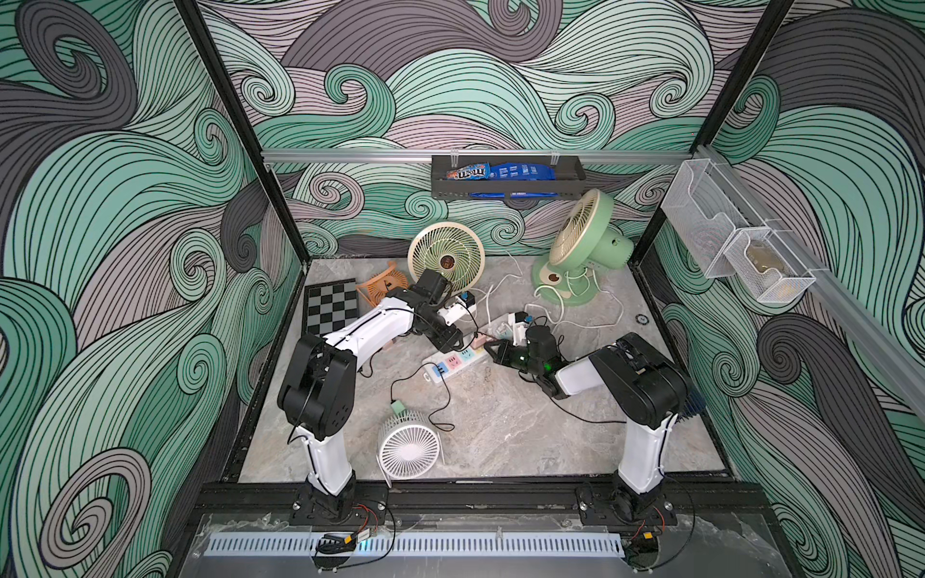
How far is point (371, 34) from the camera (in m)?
0.78
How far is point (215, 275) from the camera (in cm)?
82.2
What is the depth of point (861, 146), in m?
0.58
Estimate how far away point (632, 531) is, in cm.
72.4
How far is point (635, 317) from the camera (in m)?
1.07
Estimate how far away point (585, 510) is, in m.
0.74
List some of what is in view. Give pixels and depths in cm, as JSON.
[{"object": "green pedestal desk fan", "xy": [587, 240], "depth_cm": 87.8}, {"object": "blue candy packet", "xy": [499, 172], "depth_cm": 94.2}, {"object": "round green cream fan", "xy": [455, 252], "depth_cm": 103.4}, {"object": "perforated white metal strip", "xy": [610, 543], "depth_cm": 71.0}]
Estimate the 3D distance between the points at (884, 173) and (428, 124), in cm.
88.1
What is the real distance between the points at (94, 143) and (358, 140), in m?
0.53
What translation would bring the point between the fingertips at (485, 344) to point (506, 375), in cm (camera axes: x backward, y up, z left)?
2.4, -8.0, -5.5
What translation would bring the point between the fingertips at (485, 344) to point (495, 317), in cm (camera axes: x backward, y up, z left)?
-7.1, 6.8, -3.6
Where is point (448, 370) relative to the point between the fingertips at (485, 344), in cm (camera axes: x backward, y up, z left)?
4.1, -6.2, 10.2
